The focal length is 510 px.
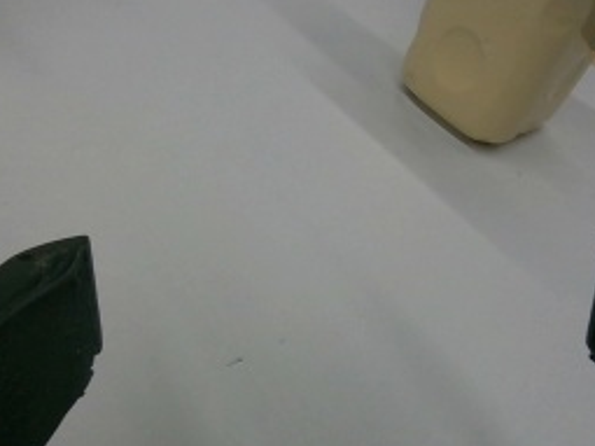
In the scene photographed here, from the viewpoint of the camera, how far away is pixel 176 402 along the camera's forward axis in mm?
164

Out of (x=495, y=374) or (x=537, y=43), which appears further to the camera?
(x=537, y=43)

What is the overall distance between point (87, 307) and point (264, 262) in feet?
0.43

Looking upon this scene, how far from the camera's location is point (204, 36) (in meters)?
0.31

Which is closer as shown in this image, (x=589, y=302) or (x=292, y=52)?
(x=589, y=302)

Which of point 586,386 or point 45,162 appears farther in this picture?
point 45,162

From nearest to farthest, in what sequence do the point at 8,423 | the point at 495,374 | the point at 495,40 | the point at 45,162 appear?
the point at 8,423 → the point at 495,374 → the point at 45,162 → the point at 495,40

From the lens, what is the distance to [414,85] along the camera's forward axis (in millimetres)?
302

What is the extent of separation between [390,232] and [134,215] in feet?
0.37

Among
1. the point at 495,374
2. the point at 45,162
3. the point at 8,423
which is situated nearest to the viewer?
the point at 8,423

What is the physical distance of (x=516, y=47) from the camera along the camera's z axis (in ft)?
0.81

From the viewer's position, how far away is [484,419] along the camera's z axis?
0.594ft

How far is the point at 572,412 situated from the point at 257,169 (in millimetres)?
166

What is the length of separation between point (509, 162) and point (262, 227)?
0.16 metres

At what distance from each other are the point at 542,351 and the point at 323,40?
0.770ft

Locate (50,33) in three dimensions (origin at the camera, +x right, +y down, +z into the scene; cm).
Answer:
(-13.9, -10.7, 28.5)

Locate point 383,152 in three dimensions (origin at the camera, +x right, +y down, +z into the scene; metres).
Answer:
(0.046, -0.037, 0.272)

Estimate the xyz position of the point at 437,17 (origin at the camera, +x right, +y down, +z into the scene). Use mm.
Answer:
(75, -111, 272)

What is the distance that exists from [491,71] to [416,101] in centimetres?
5.8

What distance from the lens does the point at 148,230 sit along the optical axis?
208 millimetres

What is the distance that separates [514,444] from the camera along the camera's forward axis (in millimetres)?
177

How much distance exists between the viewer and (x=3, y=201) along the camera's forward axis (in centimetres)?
20.3

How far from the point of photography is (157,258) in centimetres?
19.9
